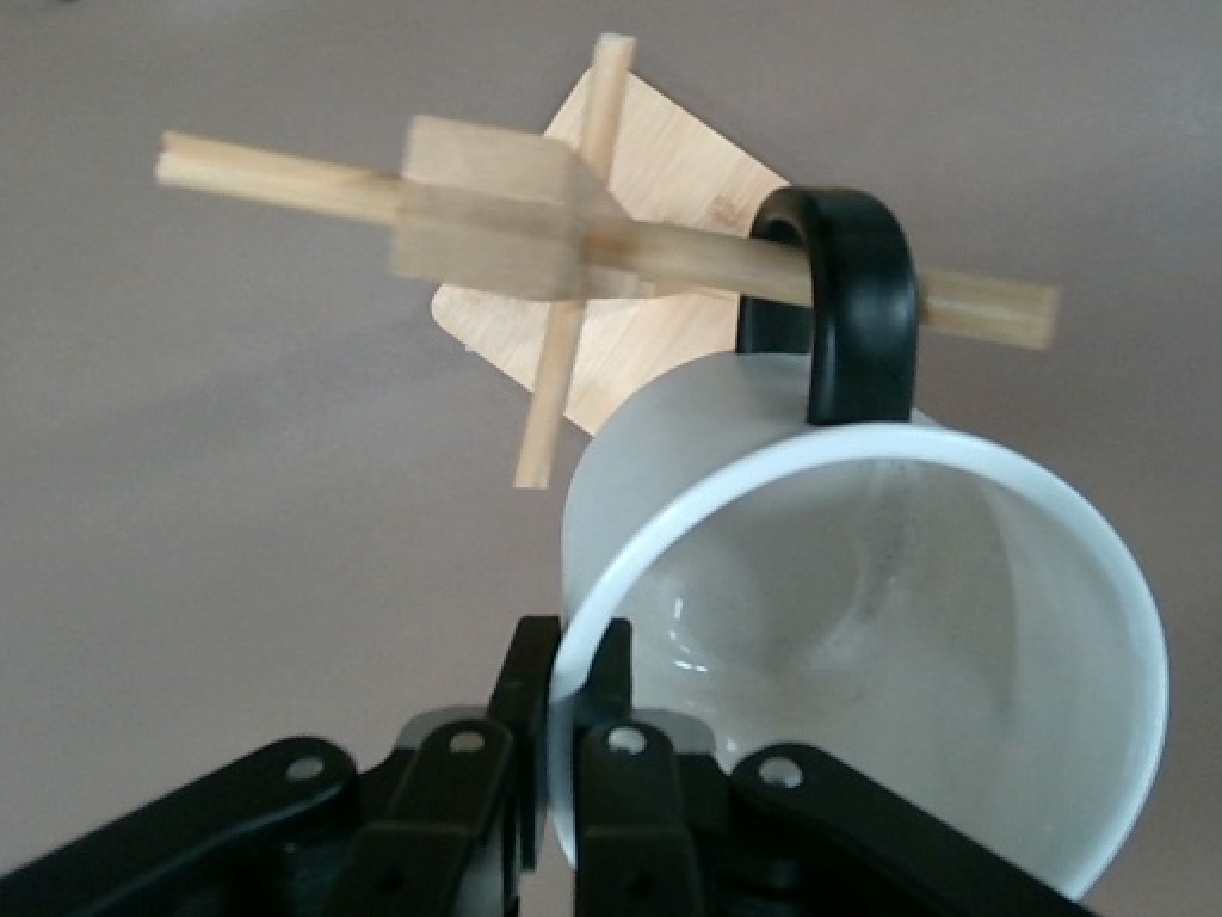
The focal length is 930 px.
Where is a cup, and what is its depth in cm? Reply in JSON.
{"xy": [846, 576], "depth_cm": 21.9}
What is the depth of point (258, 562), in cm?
50.4
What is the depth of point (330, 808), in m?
0.107
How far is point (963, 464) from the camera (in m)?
0.137
